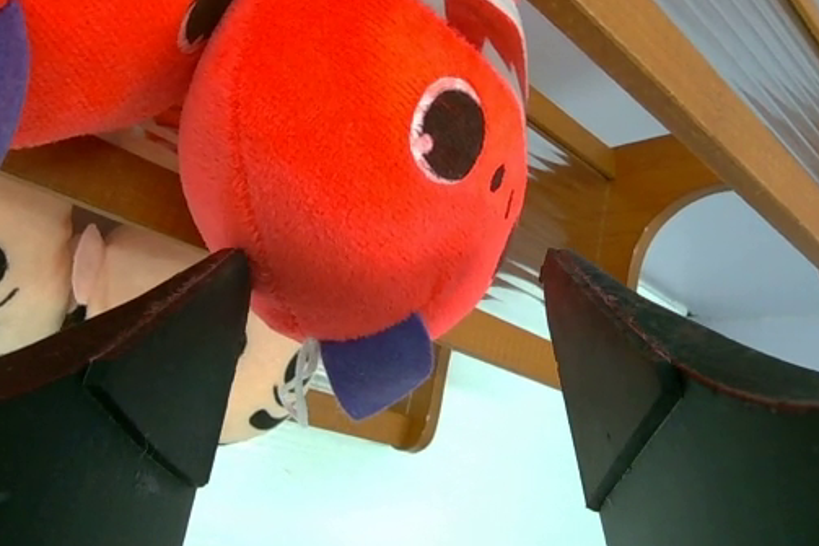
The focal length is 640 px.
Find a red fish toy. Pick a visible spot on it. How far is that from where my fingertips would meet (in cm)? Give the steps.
Where the fingertips would meet: pixel (396, 261), depth ≈ 14.9 cm
Red fish toy: pixel (354, 137), depth ≈ 13.3 cm
Forward = object depth − fingertip depth = 13.3 − 14.9 = -1.6 cm
Right of the fingertips ≈ -0.8 cm
Down from the fingertips ≈ -2.7 cm
Distance = √(forward² + right² + down²) = √((-1.6)² + (-0.8)² + (-2.7)²) = 3.2 cm
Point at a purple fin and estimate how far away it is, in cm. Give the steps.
Location: (372, 370)
Edge pixels: (331, 383), (432, 352)
Apparent size = √((432 − 331)² + (383 − 352)²) = 106 px
True size ≈ 2.6 cm
Distance = focal length × true size ÷ apparent size = 640 × 2.6 ÷ 106 = 15.7 cm
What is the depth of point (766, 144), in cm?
18.4
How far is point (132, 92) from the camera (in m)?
0.135
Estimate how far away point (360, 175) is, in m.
0.134
